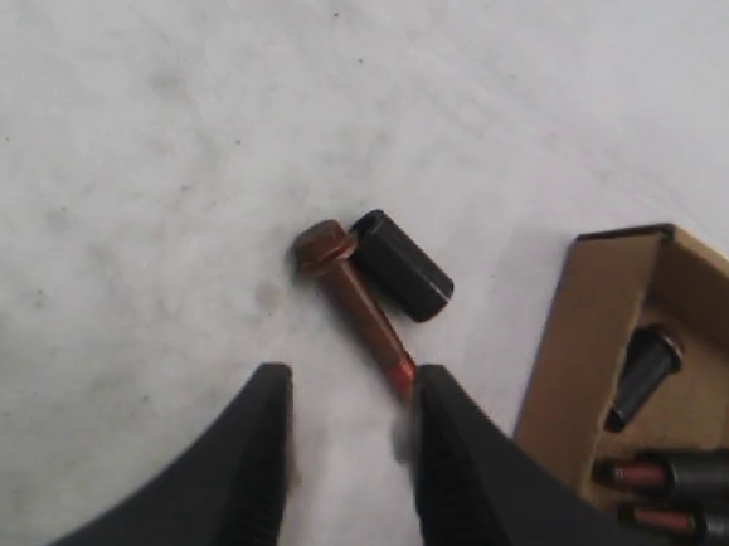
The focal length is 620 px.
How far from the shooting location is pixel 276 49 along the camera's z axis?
18.4 cm

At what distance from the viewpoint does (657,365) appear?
226 mm

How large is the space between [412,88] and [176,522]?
6.57 inches

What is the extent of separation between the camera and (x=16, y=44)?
152mm

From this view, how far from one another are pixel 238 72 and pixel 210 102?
0.043ft

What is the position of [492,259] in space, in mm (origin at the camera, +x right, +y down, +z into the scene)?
(45, -5, 217)

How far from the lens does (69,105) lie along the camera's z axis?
6.16 inches

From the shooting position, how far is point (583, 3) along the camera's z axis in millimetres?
246

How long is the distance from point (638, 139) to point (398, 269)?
0.139 m

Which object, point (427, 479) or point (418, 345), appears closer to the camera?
point (427, 479)

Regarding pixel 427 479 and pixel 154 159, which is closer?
pixel 427 479

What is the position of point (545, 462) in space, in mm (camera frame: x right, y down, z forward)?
(57, 59, 200)

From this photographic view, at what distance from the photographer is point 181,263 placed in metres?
0.167

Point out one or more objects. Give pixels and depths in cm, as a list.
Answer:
- loose black sleeve (402,264): 18.2 cm
- copper bolt (353,296): 17.9 cm
- box (588,331): 20.7 cm

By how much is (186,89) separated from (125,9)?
2.6cm

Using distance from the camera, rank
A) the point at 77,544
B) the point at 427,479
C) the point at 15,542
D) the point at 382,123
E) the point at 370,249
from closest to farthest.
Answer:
1. the point at 77,544
2. the point at 427,479
3. the point at 15,542
4. the point at 370,249
5. the point at 382,123

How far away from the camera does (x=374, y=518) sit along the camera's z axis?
190 millimetres

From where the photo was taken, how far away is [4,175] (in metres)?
0.149
